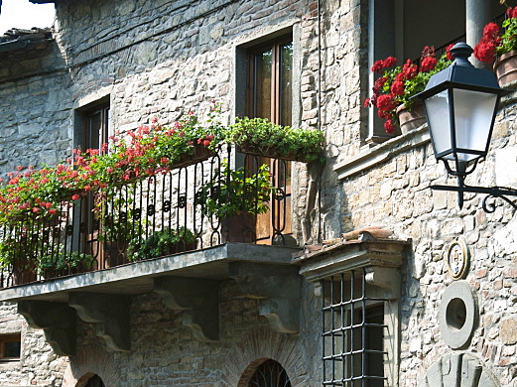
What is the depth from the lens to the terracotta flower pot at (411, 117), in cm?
774.6
